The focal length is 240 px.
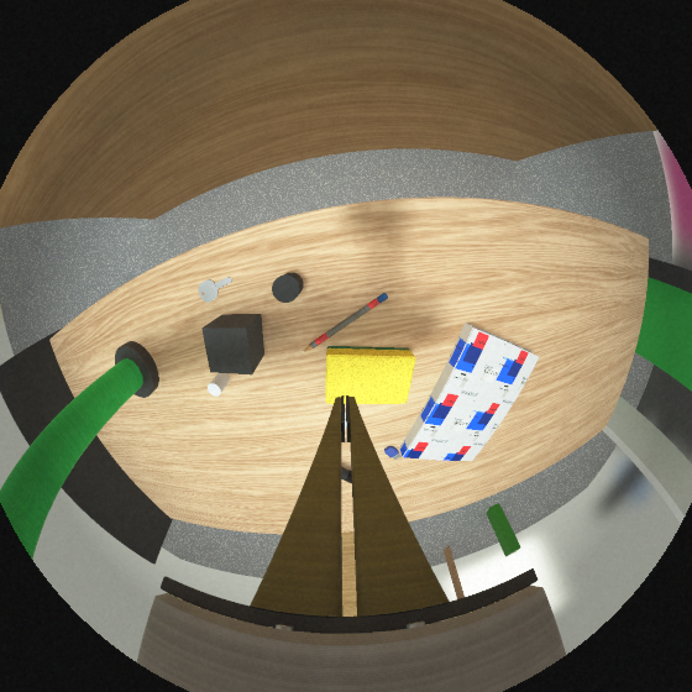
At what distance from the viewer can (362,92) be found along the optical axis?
0.951 ft

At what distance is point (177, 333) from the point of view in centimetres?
25.3

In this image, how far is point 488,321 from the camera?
0.267 meters

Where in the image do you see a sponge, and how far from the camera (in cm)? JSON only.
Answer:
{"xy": [368, 373], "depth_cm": 25.6}

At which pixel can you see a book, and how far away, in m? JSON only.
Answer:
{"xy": [470, 397], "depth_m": 0.286}

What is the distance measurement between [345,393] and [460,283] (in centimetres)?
18.5

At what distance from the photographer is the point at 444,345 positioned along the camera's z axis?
277mm

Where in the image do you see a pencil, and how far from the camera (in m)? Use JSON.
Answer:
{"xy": [347, 321], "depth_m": 0.253}

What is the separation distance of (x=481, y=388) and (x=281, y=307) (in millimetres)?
276

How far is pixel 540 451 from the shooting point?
0.406 metres

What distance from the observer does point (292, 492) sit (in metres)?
0.383

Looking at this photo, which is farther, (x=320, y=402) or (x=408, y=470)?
(x=408, y=470)

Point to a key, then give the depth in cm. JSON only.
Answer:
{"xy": [211, 288], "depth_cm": 23.3}

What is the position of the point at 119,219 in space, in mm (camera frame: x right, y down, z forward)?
(-1064, -594, 621)

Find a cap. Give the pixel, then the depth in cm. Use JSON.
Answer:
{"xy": [287, 287], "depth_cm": 21.2}

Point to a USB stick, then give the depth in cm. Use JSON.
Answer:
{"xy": [392, 452], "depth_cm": 33.5}

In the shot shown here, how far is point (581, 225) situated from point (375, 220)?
1.175 feet

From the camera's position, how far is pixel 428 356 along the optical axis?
28.2cm

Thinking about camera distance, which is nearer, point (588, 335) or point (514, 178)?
point (588, 335)

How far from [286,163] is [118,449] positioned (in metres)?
1.009

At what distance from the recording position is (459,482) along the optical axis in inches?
15.95

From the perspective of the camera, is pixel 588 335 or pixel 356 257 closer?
pixel 356 257

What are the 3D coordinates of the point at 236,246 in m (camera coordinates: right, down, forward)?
(-0.118, -0.107, 0.220)
